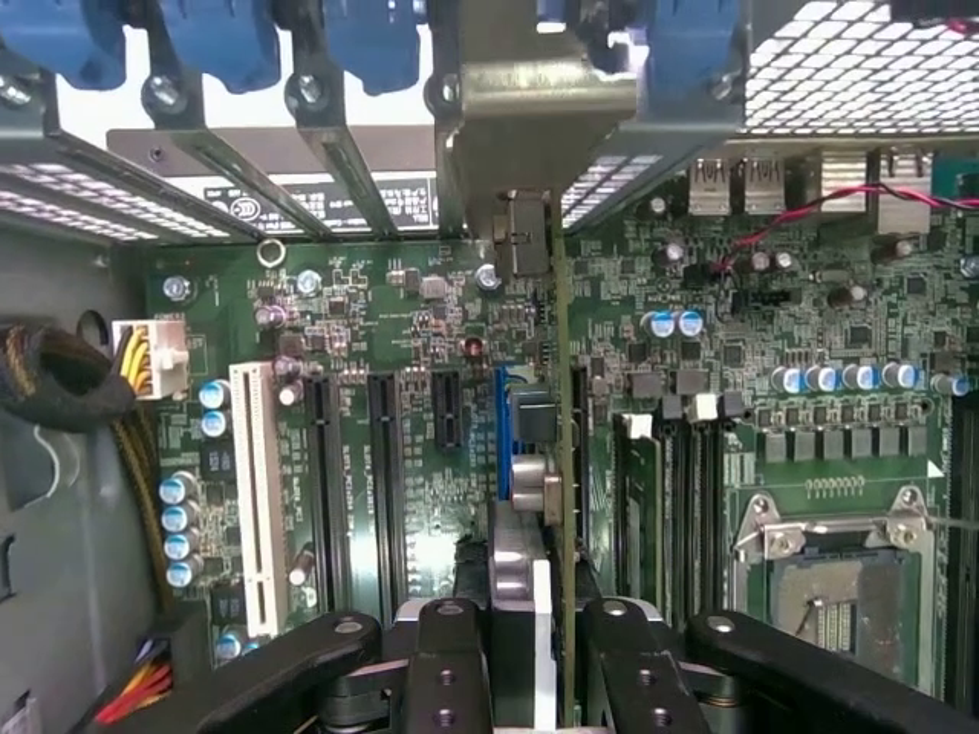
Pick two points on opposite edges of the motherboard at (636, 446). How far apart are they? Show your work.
Real span ≈ 27.6 cm
Endpoints: (160, 436), (952, 453)
Apparent span = √((952 - 160)² + (453 - 436)²) = 792 px
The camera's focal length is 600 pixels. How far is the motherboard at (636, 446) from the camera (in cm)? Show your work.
Distance = focal length × real span / apparent span = 600 × 27.6 / 792 = 20.9 cm
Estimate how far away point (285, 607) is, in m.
0.195
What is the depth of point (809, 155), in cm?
17.8
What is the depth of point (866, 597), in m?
0.215
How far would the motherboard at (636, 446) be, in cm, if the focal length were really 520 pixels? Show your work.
Distance = focal length × real span / apparent span = 520 × 27.6 / 792 = 18.1 cm
